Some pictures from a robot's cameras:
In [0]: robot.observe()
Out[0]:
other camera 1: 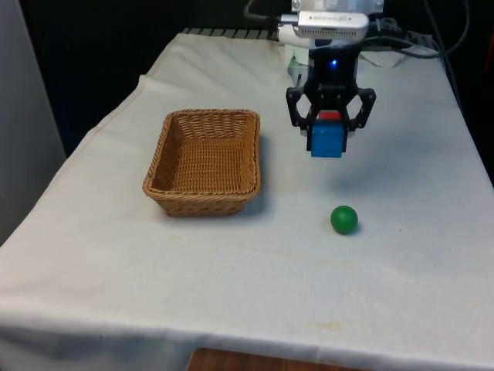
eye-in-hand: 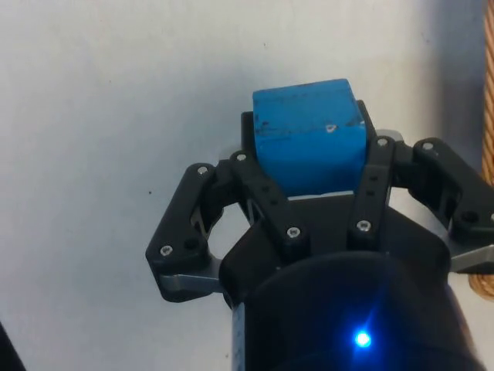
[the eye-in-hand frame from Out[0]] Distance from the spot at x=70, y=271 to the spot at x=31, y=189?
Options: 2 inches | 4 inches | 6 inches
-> 4 inches
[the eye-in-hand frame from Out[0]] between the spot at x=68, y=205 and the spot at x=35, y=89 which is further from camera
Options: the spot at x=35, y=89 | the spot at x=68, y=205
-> the spot at x=68, y=205
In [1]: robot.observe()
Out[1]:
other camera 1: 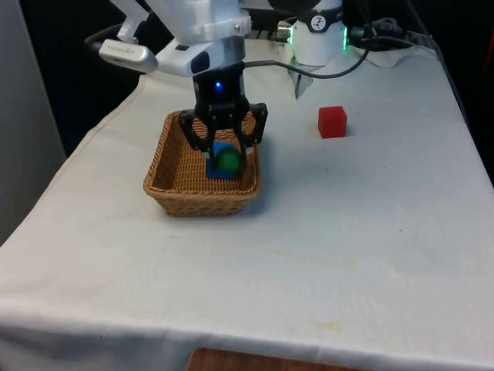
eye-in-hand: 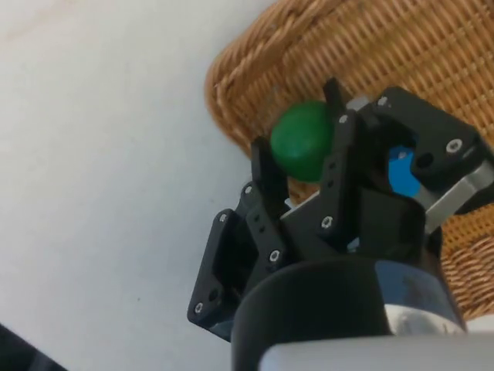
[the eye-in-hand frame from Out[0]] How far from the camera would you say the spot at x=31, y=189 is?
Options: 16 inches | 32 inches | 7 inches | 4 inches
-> 16 inches
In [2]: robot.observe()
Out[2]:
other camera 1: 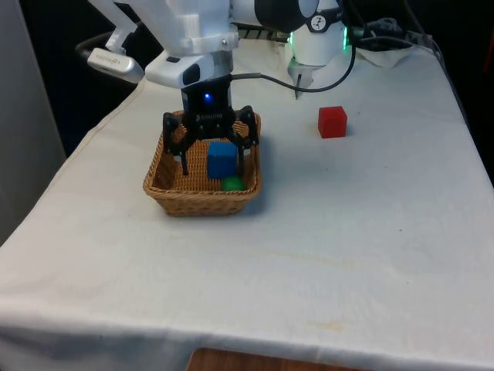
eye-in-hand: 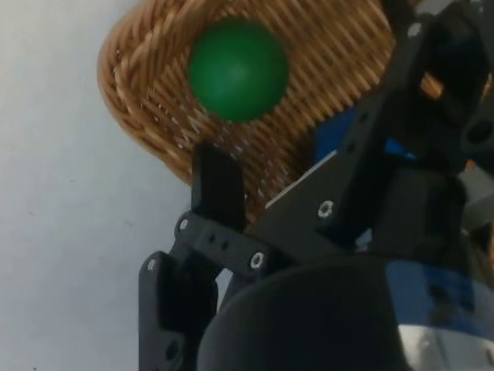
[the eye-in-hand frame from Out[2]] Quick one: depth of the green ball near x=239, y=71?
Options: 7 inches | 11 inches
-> 11 inches
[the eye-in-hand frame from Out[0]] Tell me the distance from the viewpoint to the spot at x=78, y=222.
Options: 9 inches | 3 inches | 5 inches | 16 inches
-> 16 inches
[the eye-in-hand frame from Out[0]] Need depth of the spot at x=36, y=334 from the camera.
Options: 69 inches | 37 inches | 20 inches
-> 20 inches
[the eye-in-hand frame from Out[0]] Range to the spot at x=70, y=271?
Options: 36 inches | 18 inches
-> 18 inches
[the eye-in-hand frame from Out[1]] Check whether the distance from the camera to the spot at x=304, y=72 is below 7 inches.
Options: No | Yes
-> No
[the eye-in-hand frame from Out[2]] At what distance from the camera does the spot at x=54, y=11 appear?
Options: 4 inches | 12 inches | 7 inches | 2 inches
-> 12 inches
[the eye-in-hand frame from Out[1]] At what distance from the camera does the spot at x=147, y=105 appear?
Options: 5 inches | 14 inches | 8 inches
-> 14 inches
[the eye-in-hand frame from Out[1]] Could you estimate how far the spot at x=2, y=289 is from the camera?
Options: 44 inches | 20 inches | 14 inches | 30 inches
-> 20 inches
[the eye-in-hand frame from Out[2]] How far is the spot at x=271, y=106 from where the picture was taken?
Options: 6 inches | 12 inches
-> 12 inches
